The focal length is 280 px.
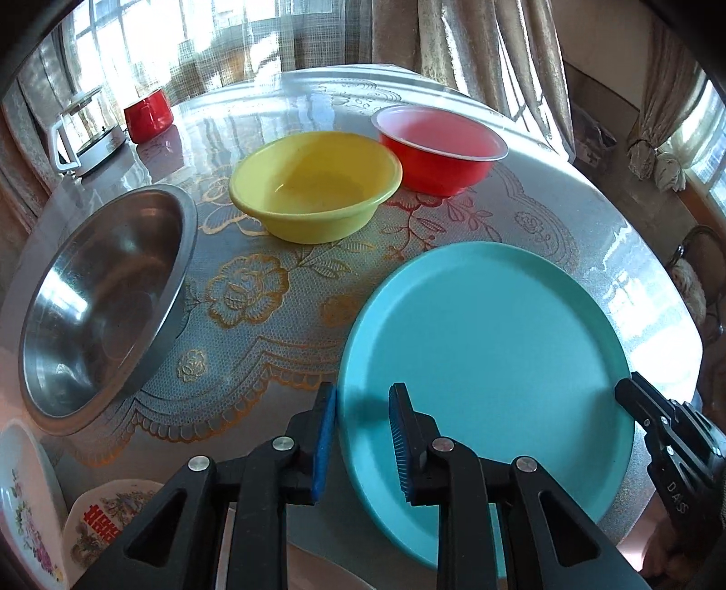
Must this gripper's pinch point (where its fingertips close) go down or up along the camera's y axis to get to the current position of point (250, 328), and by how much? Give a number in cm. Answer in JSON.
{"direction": "up", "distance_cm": 2.8}

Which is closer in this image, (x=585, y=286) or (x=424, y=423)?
(x=424, y=423)

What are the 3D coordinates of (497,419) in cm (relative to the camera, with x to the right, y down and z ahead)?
(7.3, 5.4, 12.8)

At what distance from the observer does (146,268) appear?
0.161 meters

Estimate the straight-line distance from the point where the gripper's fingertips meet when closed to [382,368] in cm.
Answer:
1.6

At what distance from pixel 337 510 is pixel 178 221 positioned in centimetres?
17.8

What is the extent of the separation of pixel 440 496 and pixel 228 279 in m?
0.167

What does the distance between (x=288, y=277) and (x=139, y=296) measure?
4.60 inches

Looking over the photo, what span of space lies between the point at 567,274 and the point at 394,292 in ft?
0.449

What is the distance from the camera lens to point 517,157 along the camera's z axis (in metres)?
0.279

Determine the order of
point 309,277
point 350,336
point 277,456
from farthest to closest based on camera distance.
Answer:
point 309,277 > point 350,336 > point 277,456

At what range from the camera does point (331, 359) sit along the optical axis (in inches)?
5.67

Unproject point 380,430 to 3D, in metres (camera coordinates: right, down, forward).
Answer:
(0.009, 0.053, 0.123)

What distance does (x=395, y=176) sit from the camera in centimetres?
15.8

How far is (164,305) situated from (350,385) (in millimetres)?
92

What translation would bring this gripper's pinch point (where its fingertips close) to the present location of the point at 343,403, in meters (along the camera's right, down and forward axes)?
(-0.008, 0.004, -0.010)

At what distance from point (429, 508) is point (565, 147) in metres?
1.555

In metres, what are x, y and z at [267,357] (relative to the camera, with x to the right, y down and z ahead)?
(-0.050, 0.022, 0.143)

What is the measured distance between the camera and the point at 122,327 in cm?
14.4

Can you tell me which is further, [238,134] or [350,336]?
[238,134]

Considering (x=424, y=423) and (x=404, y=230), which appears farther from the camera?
(x=404, y=230)

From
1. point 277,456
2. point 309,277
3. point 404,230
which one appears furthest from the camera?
point 404,230

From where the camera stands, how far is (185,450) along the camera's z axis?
0.114 metres

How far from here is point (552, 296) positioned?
0.548ft

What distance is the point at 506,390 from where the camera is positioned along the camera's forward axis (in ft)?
0.447

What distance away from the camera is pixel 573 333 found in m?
0.154

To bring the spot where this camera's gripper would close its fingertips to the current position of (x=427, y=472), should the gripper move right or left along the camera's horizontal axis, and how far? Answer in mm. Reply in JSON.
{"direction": "right", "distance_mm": 19}
